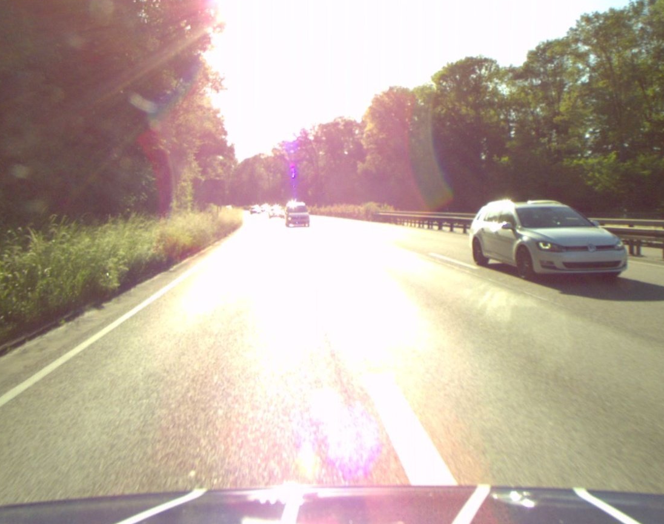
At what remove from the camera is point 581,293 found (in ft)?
32.5

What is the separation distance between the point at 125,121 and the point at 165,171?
335 inches

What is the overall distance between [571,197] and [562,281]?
57.5 m

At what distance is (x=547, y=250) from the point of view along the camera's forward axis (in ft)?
40.2

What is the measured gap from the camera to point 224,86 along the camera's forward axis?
4011cm

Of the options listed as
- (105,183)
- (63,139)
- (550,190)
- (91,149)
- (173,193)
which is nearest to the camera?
(63,139)

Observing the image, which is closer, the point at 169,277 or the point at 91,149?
the point at 169,277

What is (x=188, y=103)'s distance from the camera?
137 feet

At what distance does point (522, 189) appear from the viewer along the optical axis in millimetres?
78753

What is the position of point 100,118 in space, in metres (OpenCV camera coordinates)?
(-8.24, -5.09, 18.58)

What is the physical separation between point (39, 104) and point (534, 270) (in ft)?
44.3

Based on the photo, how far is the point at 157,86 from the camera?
2236cm

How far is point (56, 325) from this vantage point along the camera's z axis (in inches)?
303

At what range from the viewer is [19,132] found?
1276 centimetres

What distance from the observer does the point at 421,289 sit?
10.7 metres

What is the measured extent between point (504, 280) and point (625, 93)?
71585 mm

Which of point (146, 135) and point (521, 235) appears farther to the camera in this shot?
point (146, 135)

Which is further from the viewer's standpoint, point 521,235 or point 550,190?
point 550,190

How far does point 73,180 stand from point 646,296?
15618mm

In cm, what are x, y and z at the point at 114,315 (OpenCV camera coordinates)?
(-354, 84, 878)

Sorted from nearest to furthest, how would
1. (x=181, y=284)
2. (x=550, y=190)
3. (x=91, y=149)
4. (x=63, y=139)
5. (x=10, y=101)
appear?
(x=181, y=284), (x=10, y=101), (x=63, y=139), (x=91, y=149), (x=550, y=190)

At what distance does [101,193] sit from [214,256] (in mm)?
4965

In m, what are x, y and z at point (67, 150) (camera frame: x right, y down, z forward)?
(-8.36, -3.51, 16.58)
